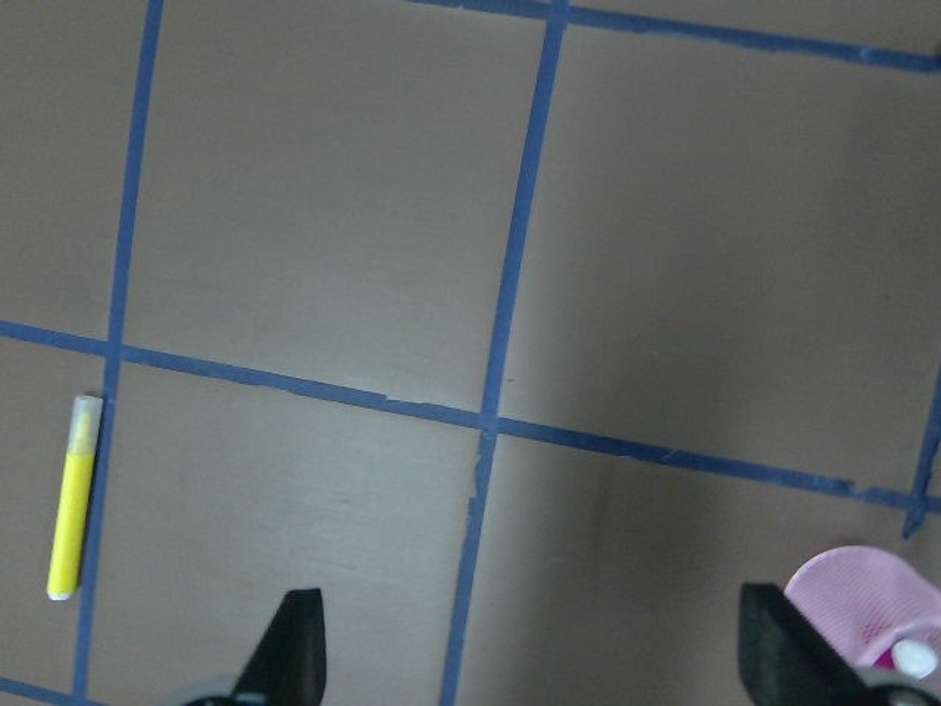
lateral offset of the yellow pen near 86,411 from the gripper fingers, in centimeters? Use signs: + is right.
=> -25.8
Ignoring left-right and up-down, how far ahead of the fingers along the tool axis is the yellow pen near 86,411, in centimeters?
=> 26.6
